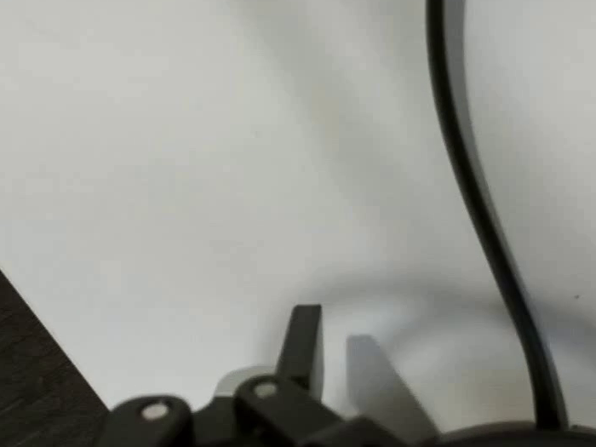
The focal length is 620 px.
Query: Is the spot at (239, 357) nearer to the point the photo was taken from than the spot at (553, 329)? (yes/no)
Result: No.
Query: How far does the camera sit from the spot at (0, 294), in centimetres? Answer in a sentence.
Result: The spot at (0, 294) sits about 64.8 cm away.
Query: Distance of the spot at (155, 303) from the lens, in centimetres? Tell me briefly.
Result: Estimated at 19.4 cm.
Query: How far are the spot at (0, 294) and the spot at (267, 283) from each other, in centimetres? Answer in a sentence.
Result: They're about 54.5 cm apart.
